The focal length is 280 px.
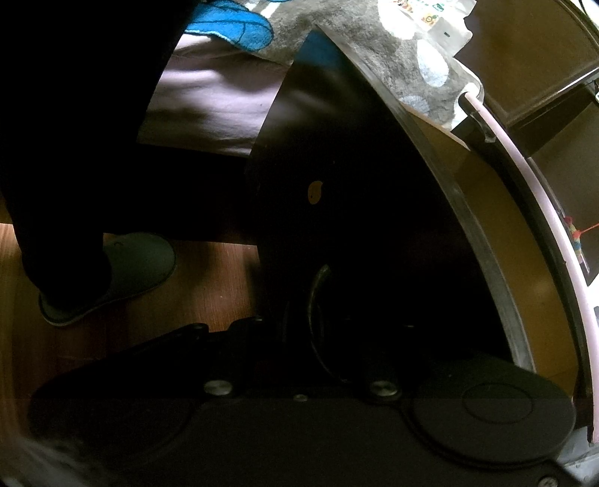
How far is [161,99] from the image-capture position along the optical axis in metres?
0.26

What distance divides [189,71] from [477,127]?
35.7 cm

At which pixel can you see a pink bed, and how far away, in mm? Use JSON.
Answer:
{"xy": [209, 101], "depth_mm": 279}

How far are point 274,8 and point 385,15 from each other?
14.4cm

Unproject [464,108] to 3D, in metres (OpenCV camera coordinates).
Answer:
(0.219, -0.182, 0.298)

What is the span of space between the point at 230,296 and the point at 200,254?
92 mm

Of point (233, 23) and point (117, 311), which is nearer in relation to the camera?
point (233, 23)

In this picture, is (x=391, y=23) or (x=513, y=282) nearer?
(x=391, y=23)

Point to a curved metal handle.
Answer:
(310, 306)

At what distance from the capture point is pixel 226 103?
0.940 ft

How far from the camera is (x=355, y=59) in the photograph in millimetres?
152

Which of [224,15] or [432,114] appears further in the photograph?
[432,114]

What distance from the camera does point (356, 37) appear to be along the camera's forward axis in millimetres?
266

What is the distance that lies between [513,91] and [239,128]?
53.0 centimetres

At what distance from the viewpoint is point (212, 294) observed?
1.456 feet

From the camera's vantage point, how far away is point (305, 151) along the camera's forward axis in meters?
0.19

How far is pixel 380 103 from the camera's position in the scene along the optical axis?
0.12m

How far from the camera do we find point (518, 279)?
30.4 centimetres

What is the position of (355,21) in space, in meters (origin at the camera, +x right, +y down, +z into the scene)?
(0.063, -0.262, 0.249)
